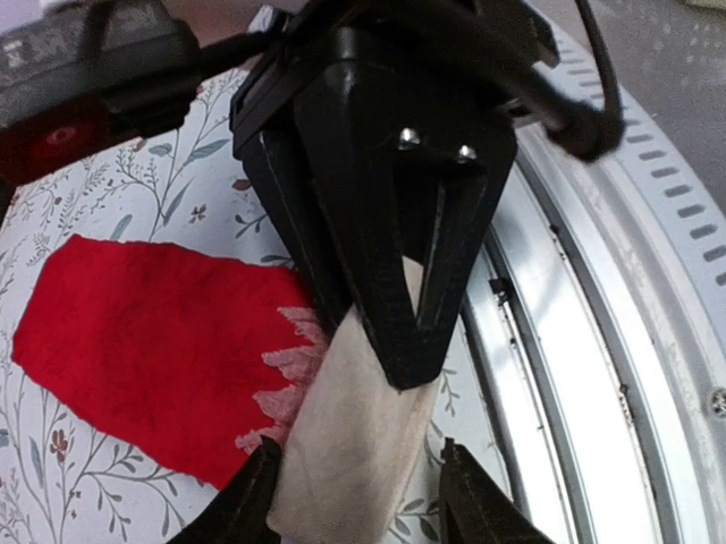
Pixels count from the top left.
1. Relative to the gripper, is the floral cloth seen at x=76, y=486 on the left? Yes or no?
Yes
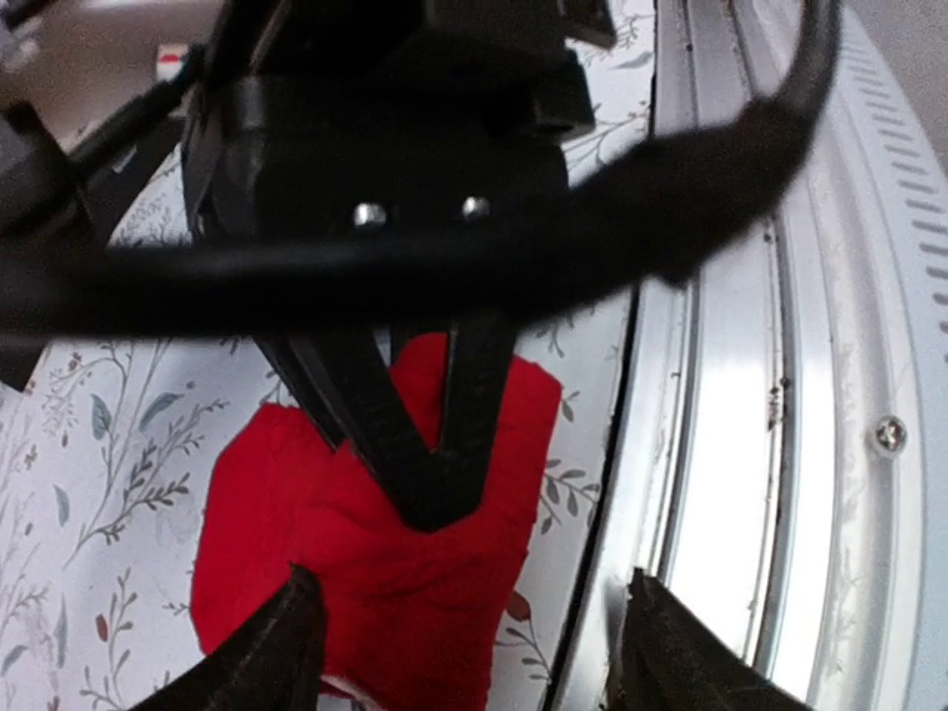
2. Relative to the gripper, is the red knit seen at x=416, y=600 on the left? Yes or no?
Yes
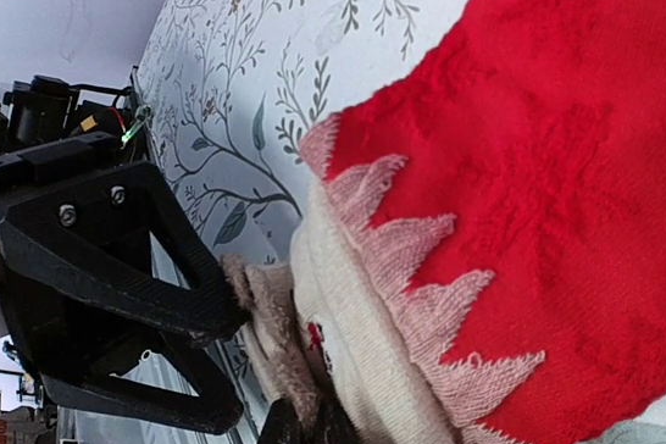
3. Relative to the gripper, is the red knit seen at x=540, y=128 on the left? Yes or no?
No
